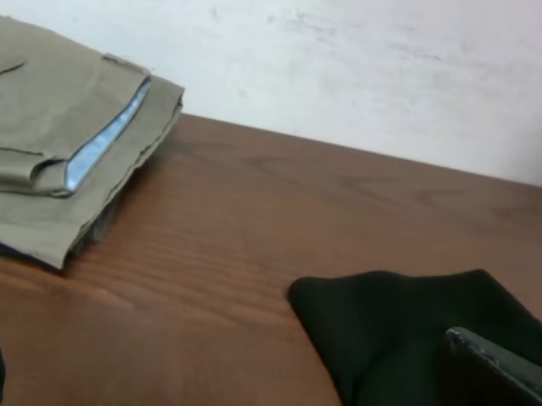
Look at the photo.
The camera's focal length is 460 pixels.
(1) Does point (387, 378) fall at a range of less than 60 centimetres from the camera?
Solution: yes
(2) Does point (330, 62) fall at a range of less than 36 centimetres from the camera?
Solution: no
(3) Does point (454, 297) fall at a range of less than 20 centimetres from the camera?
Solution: no
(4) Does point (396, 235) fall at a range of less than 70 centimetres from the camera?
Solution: yes
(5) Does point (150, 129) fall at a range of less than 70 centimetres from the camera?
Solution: yes
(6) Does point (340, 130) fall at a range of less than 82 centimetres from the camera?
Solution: yes
